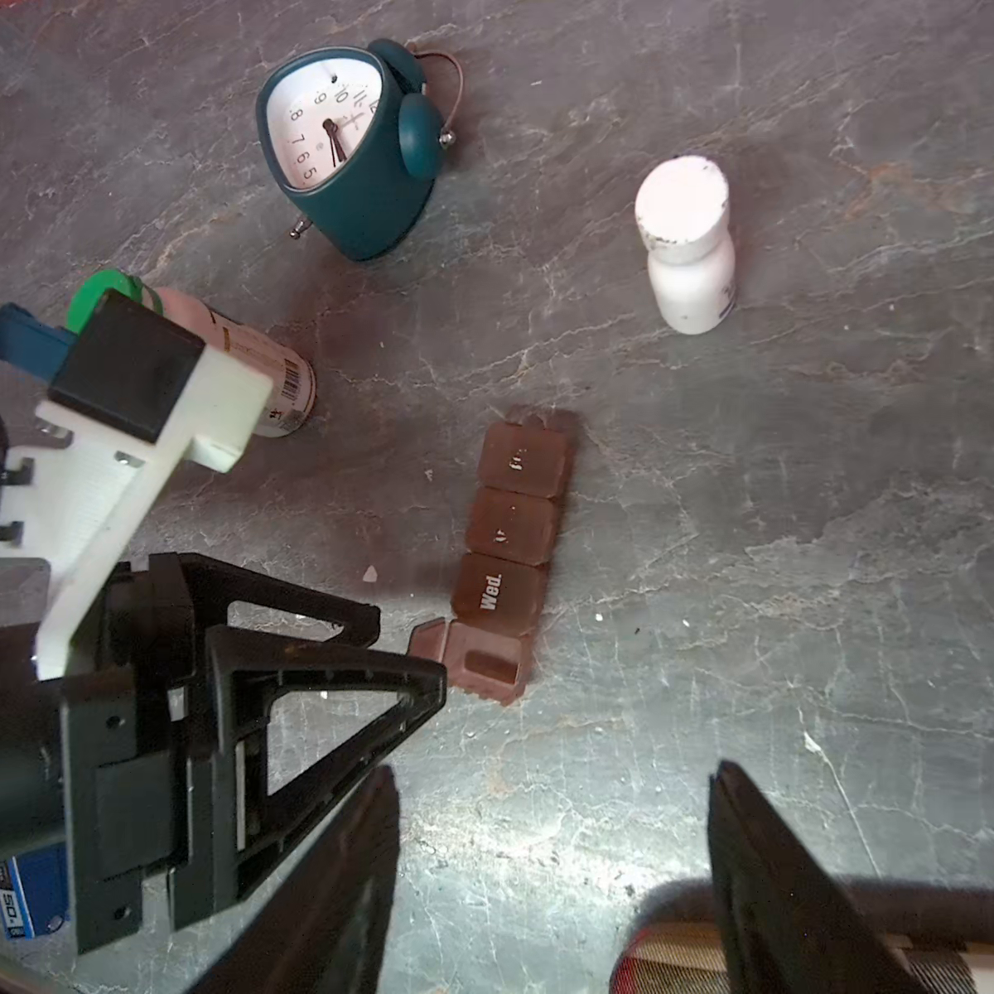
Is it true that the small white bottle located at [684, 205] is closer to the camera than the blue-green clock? Yes
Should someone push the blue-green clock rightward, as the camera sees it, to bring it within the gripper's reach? Yes
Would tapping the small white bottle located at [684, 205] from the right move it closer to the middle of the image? Yes
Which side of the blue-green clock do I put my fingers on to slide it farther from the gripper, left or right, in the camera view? Right
